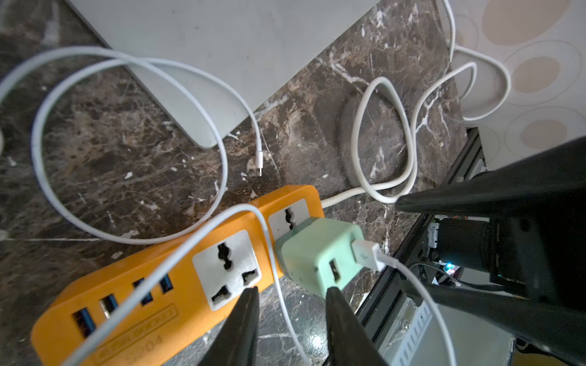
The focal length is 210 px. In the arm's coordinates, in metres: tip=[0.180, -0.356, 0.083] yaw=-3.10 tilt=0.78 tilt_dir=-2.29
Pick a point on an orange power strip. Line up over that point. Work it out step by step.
Orange power strip: pixel (180, 304)
Going straight down, the gripper lands at: (252, 271)
Offset right in the picture ≈ -0.040 m
Offset up in the picture ≈ -0.008 m
Picture right, in the arm's axes = (cos(yaw), sin(yaw)) = (cos(-3.10), sin(-3.10)) = (-0.999, -0.042)
Picture up, in the arm's axes = (-sin(yaw), cos(yaw)) = (0.042, -0.999)
Move = offset right × picture right + offset up × picture up = -0.040 × (-0.999, -0.042) + (-0.008) × (0.042, -0.999) = (0.040, 0.010) m
Target = tip + move = (0.180, -0.356) + (0.040, 0.010) = (0.220, -0.346) m
Distance to move = √(0.040² + 0.010²) = 0.041 m
Lined up to begin with (within 0.02 m)? 0.041 ≥ 0.02, so no
